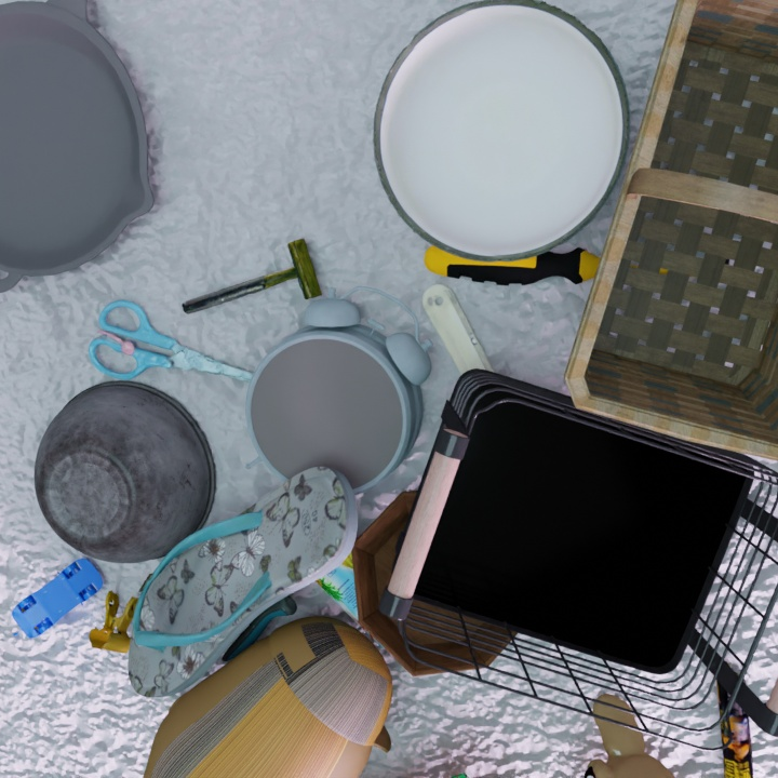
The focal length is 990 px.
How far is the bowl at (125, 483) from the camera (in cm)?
74.6
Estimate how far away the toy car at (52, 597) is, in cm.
81.5
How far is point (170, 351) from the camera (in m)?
0.738
